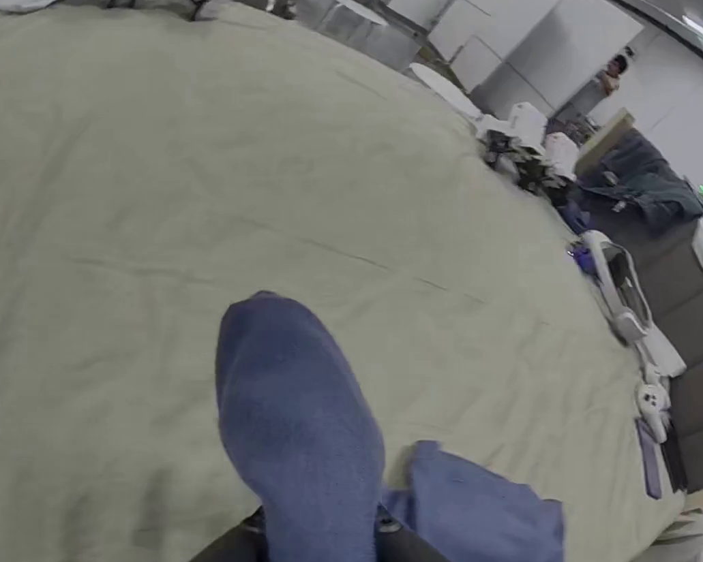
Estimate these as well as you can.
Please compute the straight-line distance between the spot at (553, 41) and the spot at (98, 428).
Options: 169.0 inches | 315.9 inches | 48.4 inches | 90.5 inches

169.0 inches

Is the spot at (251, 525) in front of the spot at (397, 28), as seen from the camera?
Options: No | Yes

Yes

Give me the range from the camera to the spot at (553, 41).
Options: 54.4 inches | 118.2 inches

118.2 inches

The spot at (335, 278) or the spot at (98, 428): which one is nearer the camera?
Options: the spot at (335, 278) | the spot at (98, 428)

the spot at (98, 428)

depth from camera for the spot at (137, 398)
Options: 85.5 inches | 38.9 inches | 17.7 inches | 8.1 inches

8.1 inches

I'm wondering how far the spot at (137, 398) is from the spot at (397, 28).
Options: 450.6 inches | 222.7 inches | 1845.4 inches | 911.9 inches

222.7 inches

